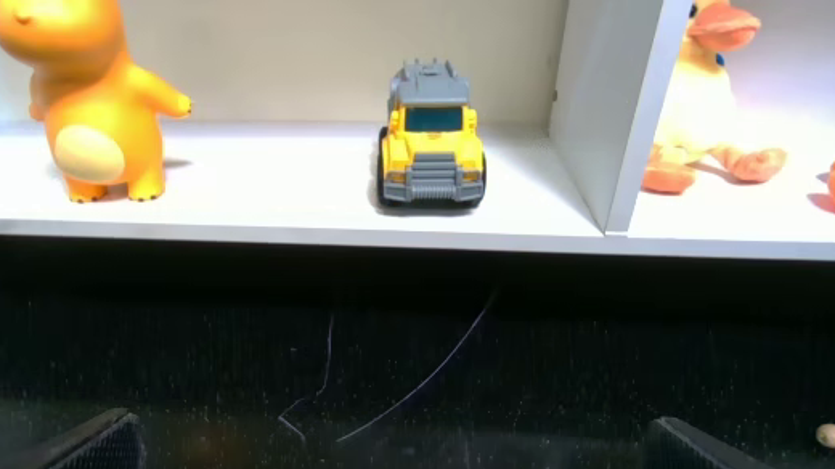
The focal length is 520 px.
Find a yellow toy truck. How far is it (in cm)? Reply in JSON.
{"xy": [429, 143], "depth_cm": 28.5}
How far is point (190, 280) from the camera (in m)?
0.439
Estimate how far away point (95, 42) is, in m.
0.273
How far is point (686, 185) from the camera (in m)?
0.311
